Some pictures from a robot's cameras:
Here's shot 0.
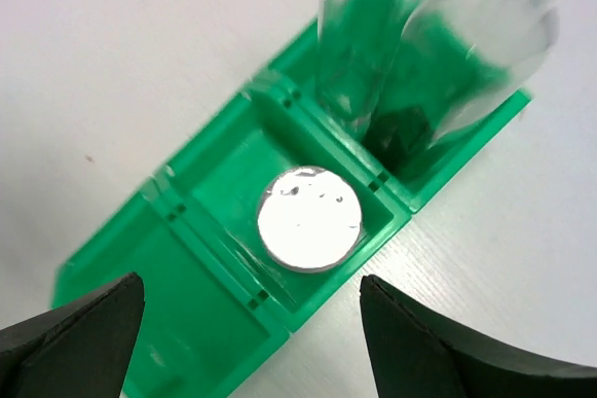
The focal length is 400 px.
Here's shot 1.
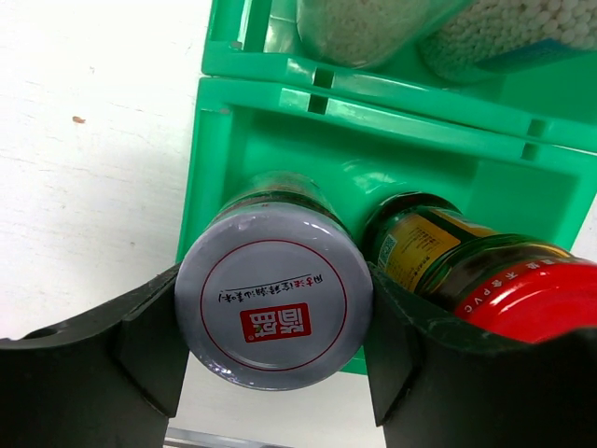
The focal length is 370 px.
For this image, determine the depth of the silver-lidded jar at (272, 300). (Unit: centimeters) 10.6 cm
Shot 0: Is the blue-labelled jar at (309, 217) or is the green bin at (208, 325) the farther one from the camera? The green bin
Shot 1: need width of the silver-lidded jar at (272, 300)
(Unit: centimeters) 5.9 cm
